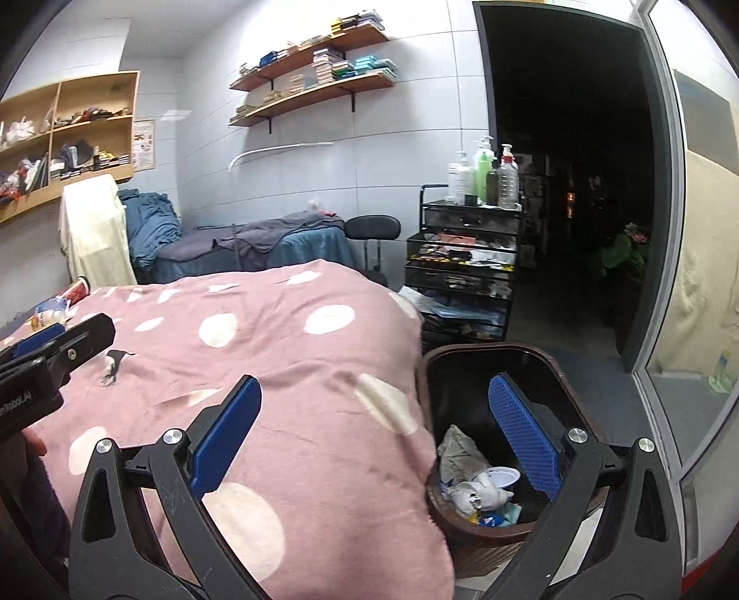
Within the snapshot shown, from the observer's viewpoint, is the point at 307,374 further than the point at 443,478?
No

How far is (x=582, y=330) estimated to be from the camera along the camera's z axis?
1650mm

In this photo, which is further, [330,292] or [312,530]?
[330,292]

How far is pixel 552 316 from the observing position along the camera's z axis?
1.879 meters

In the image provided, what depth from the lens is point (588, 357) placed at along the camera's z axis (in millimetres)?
1344

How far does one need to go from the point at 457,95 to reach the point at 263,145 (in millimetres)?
1363

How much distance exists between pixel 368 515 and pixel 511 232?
86.5 cm

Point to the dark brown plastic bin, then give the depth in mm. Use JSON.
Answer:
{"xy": [466, 364], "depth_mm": 415}

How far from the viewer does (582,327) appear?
1687 millimetres

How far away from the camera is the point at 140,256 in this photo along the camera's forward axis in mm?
1471

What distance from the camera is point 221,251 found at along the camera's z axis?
3.667ft

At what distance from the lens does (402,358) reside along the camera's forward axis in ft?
1.155

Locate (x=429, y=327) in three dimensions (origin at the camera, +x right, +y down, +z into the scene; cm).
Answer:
(16.7, 9.2, 86.6)

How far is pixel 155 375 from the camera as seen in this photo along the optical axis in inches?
10.08

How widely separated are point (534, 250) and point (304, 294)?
3157mm

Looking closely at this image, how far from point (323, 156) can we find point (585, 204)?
279.1 cm

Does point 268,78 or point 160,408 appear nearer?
point 160,408

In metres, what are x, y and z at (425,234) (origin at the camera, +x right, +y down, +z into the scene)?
(0.167, -0.214, 0.927)
